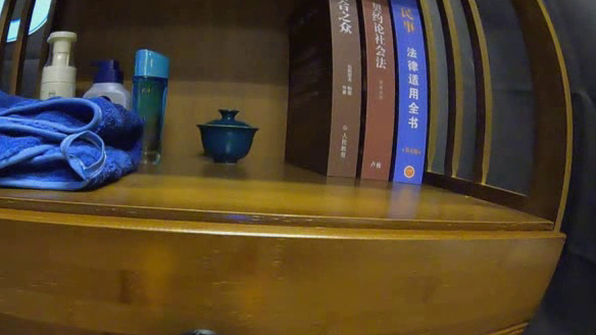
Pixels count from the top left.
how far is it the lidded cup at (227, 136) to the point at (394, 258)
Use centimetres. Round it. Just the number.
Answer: 26
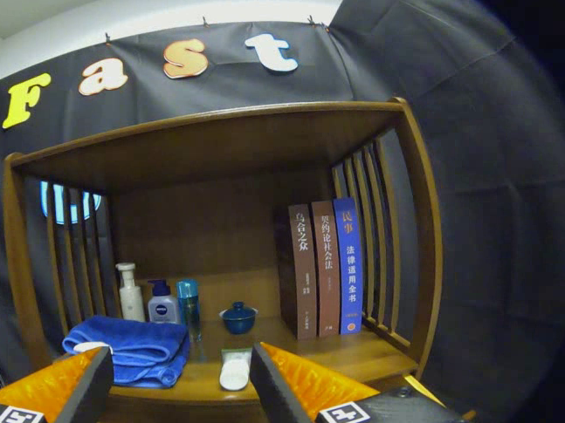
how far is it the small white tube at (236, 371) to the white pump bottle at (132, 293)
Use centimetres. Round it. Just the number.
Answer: 28
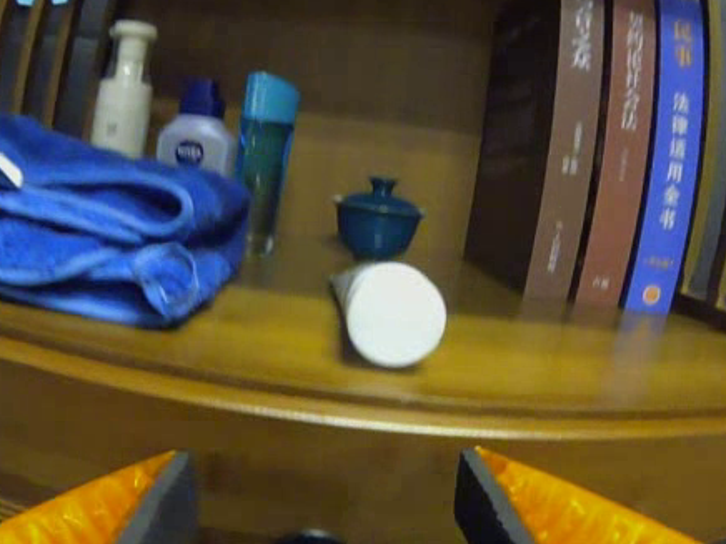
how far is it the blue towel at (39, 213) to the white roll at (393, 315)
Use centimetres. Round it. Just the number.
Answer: 15
